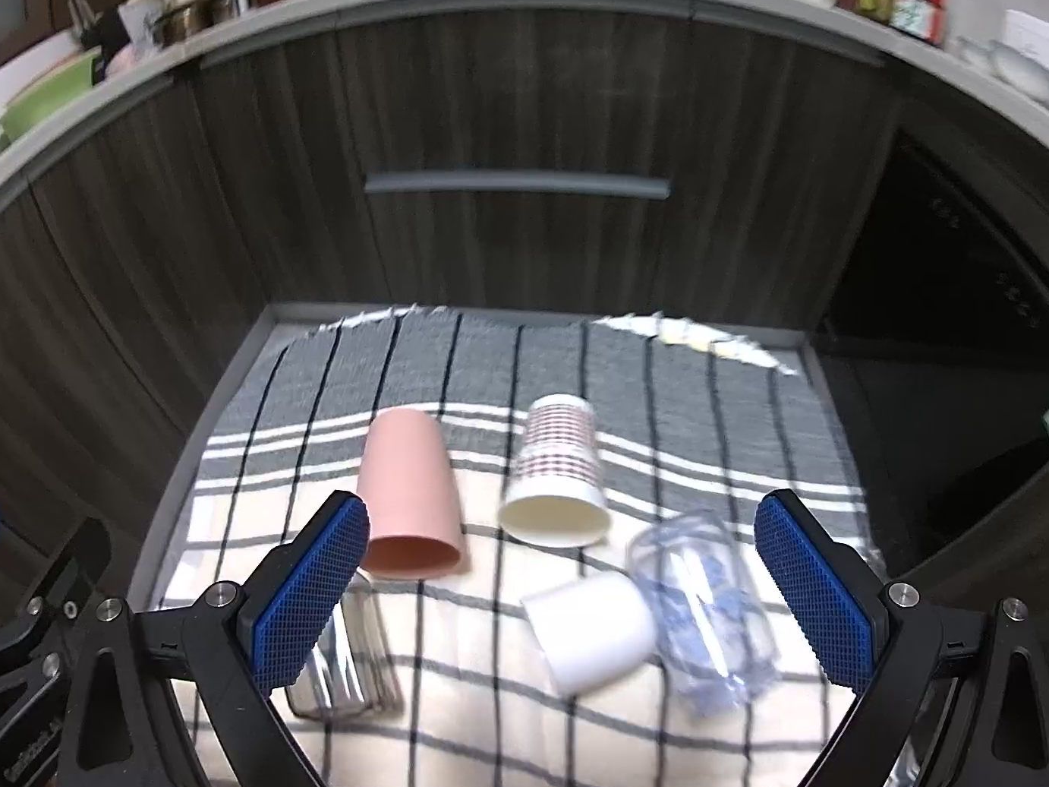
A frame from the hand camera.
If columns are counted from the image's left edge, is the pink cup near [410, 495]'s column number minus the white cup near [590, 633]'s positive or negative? Negative
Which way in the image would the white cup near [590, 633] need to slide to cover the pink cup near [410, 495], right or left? Left
